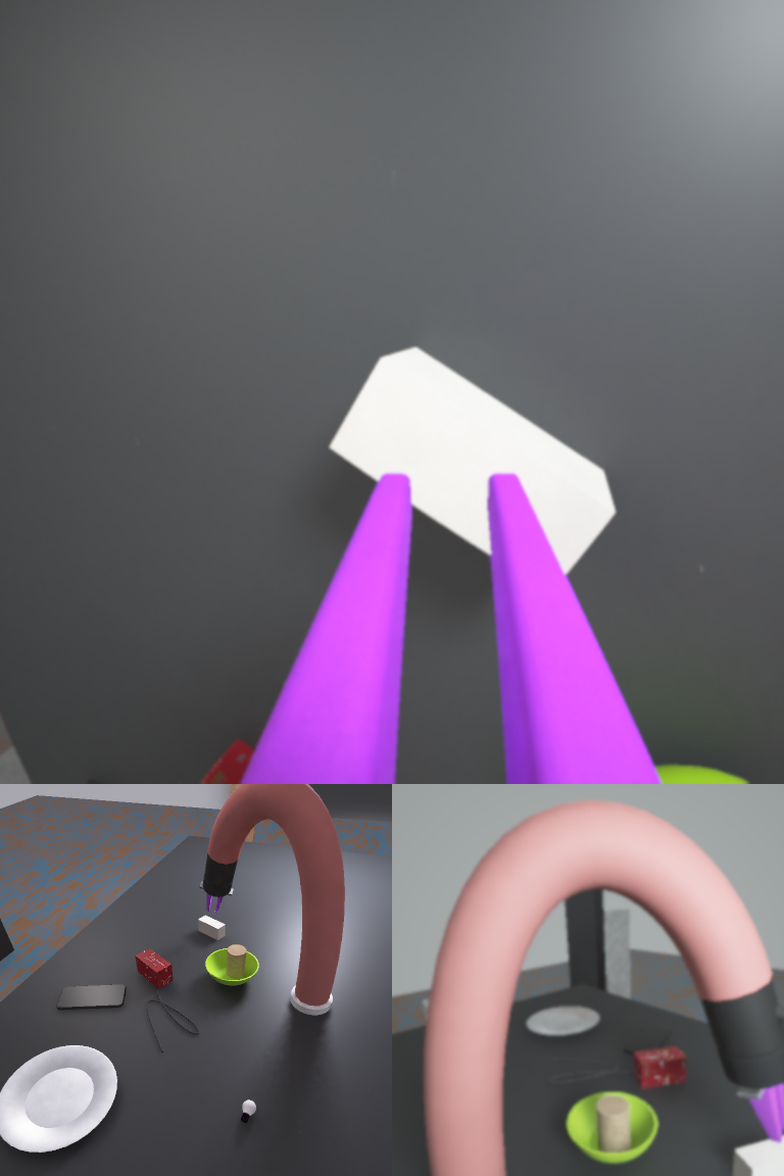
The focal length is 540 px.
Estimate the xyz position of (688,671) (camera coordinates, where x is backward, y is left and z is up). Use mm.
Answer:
(-173, -115, -113)

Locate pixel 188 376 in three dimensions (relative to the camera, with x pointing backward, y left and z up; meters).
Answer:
(-0.214, 0.084, 0.006)

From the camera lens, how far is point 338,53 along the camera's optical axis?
17.6 centimetres

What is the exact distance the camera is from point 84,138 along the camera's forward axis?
216mm

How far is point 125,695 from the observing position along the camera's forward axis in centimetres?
26.9

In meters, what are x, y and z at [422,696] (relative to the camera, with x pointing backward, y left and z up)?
(-0.207, -0.010, -0.130)

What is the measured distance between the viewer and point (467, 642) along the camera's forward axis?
0.646 feet

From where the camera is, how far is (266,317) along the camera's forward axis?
19.9 centimetres

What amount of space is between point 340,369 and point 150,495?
114mm

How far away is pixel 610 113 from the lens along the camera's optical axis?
15.3 centimetres

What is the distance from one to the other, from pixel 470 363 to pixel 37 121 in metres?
0.263

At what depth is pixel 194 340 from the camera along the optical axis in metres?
0.210

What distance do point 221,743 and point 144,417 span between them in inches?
7.36

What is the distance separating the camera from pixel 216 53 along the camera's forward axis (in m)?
0.190

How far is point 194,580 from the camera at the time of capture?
0.231 meters

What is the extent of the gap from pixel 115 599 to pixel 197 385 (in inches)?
5.50
